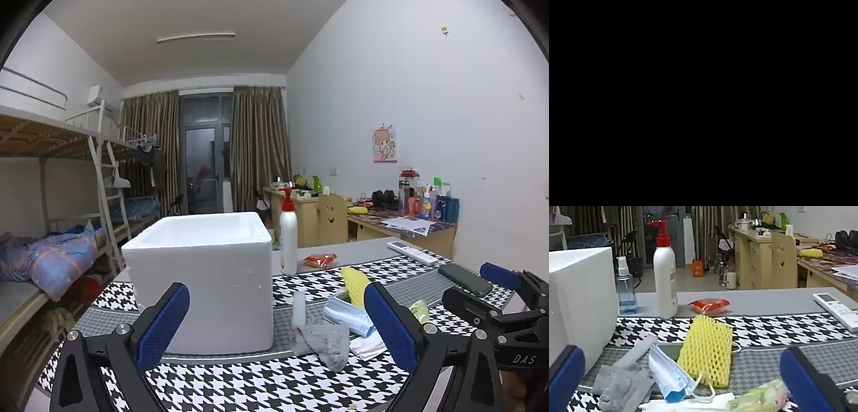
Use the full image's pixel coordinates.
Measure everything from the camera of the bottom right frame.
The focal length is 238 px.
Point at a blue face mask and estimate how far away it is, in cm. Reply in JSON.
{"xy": [670, 374], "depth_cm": 27.6}
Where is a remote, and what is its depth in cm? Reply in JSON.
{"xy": [842, 312], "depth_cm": 40.1}
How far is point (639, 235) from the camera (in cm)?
412.5
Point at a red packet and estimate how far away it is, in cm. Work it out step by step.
Location: (709, 305)
Edges: (690, 306), (726, 307)
Size in the image = √((726 − 690)² + (307 − 306)²) = 36 px
Physical size ≈ 7.8 cm
Distance = focal length × physical size / size in the image = 238 × 7.8 / 36 = 51.6 cm
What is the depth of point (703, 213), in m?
3.826
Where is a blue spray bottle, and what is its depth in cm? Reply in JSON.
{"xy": [626, 287], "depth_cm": 51.7}
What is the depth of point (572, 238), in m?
3.612
